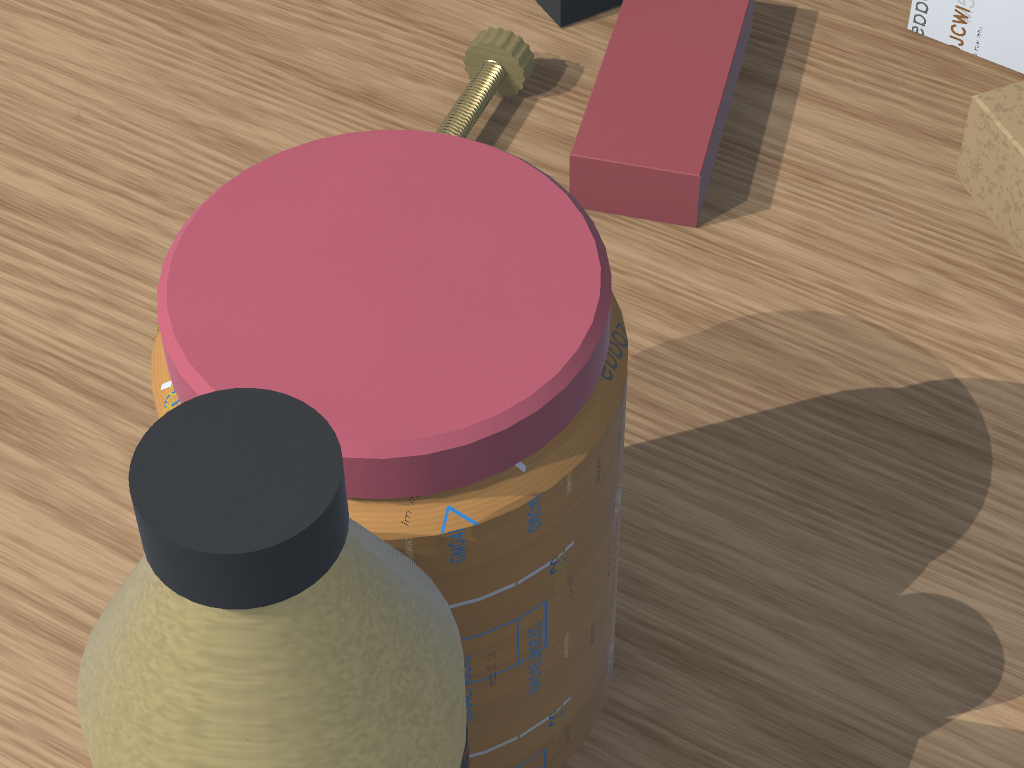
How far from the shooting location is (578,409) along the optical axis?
370mm

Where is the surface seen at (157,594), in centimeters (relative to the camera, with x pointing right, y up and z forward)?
(-5.2, -3.1, 30.3)

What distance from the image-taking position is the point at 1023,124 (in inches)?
21.36

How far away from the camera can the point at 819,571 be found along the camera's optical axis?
48.6 cm

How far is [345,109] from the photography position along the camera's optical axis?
0.59m

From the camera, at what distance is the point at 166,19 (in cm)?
62.2

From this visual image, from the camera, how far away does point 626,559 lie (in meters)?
0.49

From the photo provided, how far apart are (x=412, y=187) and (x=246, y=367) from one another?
53 millimetres

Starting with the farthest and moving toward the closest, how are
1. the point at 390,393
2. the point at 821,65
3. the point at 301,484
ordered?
the point at 821,65
the point at 390,393
the point at 301,484

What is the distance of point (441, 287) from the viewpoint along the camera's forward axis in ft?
1.23

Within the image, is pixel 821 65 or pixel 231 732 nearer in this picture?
pixel 231 732

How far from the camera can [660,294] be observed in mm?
546

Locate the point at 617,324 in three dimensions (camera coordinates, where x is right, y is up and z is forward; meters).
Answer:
(0.020, 0.011, 0.392)

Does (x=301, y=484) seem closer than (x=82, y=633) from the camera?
Yes

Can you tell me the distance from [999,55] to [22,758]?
338 millimetres

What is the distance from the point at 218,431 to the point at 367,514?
69 millimetres

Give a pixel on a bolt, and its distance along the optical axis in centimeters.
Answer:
(489, 76), 58.5 centimeters

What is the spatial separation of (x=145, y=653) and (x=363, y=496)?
62 millimetres
